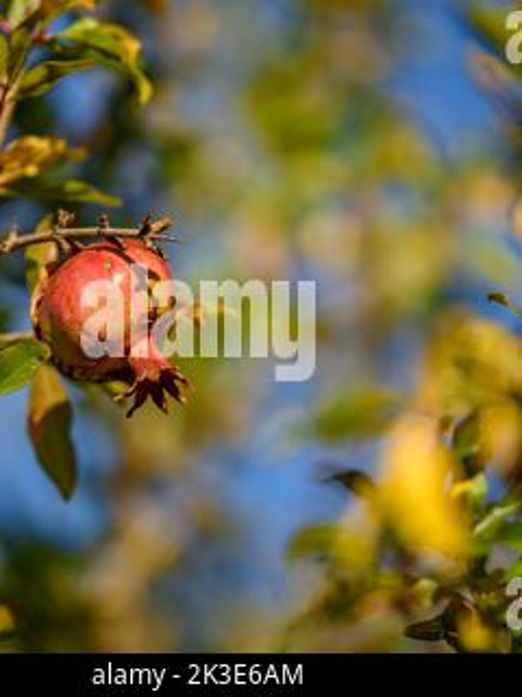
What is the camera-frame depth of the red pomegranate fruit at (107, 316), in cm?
156.2
